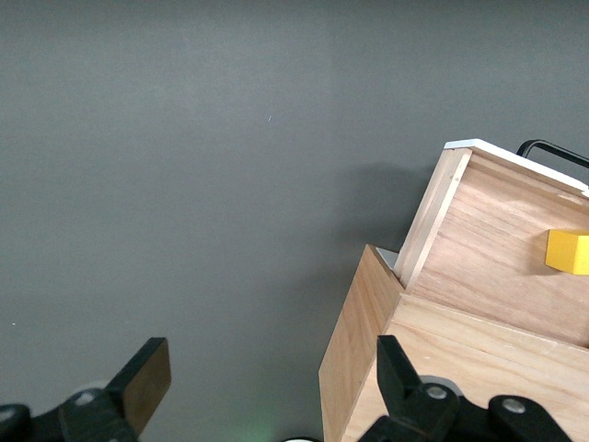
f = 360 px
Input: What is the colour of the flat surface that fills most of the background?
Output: Grey
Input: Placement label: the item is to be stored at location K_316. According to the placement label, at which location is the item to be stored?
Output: K_316
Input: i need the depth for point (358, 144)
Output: 22.1 inches
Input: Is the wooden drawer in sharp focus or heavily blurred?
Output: In sharp focus
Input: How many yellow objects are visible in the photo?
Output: There is one yellow object visible.
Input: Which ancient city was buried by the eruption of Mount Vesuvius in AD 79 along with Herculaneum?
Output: Pompeii
